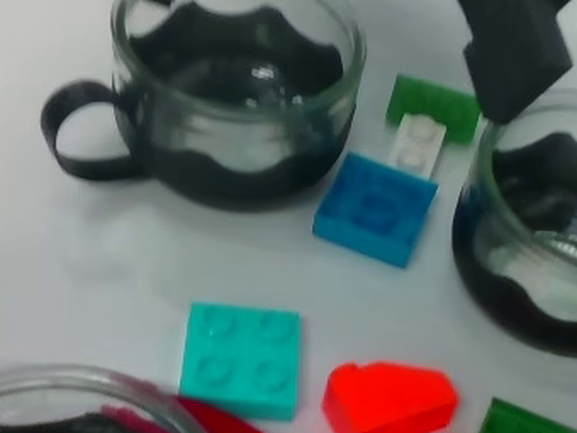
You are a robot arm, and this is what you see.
Against the blue block at (374, 209), is the bright red block at (380, 404) down or up in the picture?
A: up
B: down
Answer:
B
Is the width of the blue block at (374, 209) under 2 inches?
A: No
B: Yes
Answer:
B
For the bright red block at (380, 404) to end up horizontally centred in the image, which way sideways does it need to move?
A: right
B: left
Answer:
B
